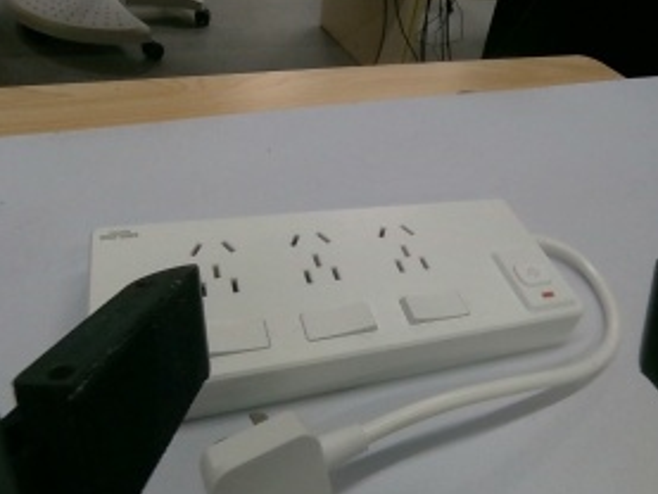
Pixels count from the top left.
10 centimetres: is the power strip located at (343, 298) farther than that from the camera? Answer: yes
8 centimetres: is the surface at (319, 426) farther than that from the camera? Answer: yes
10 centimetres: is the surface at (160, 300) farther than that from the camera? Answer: no
